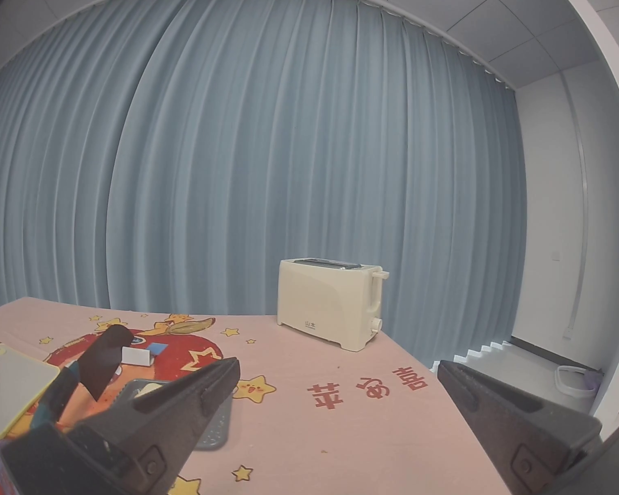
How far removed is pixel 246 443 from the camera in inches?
6.80

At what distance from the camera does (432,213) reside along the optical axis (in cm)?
121.2

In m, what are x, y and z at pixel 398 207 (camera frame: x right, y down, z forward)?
(0.517, -0.241, 1.164)

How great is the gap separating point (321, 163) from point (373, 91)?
596 millimetres

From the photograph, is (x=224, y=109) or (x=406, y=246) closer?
(x=224, y=109)

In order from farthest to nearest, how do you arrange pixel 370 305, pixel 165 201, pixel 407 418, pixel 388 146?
1. pixel 388 146
2. pixel 165 201
3. pixel 370 305
4. pixel 407 418

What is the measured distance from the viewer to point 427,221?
1210 millimetres

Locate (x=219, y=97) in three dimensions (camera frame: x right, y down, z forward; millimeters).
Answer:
(-481, -764, 935)

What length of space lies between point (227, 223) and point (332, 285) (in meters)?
0.756

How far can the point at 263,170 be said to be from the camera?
3.303ft

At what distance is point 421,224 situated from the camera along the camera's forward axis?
3.938 ft

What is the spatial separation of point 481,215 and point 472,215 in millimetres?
122

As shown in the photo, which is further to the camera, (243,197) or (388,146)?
(388,146)

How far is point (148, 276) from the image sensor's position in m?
0.929

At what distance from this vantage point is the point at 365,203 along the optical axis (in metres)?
1.120

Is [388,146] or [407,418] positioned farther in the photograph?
[388,146]

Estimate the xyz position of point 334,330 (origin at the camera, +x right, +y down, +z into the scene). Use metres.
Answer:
(0.048, 0.165, 0.400)

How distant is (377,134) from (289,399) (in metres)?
1.277

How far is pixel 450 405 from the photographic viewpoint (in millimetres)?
207

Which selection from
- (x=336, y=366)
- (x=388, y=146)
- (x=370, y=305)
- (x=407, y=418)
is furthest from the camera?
(x=388, y=146)

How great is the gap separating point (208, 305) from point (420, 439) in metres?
1.049

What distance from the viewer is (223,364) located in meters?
0.084

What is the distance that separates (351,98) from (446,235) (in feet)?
3.472
